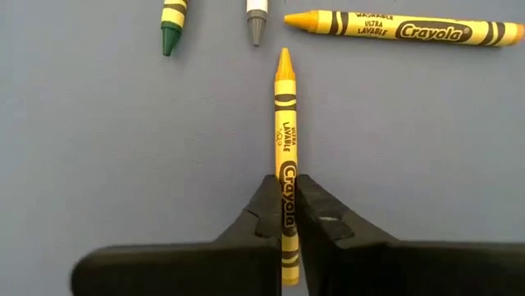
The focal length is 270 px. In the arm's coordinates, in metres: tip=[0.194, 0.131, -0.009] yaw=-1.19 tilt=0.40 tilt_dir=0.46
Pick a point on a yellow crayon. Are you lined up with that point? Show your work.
Yellow crayon: pixel (481, 33)
Going straight down, the gripper lands at: (288, 193)
Offset right in the image ≈ 0.073 m
Offset up in the image ≈ 0.062 m
Image right, in the arm's axes = (cos(yaw), sin(yaw)) = (cos(-1.19), sin(-1.19)) = (0.372, -0.928)
Image up, in the arm's axes = (-sin(yaw), cos(yaw)) = (0.928, 0.372)
Move = offset right * image right + offset up * image up = 0.073 * (0.372, -0.928) + 0.062 * (0.928, 0.372) = (0.085, -0.045) m
New position = tip + move = (0.194, 0.131) + (0.085, -0.045) = (0.279, 0.086) m
Length of the move = sqrt(0.085^2 + (-0.045)^2) = 0.096 m
Lined up (within 0.02 m)? 0.096 >= 0.02, so no
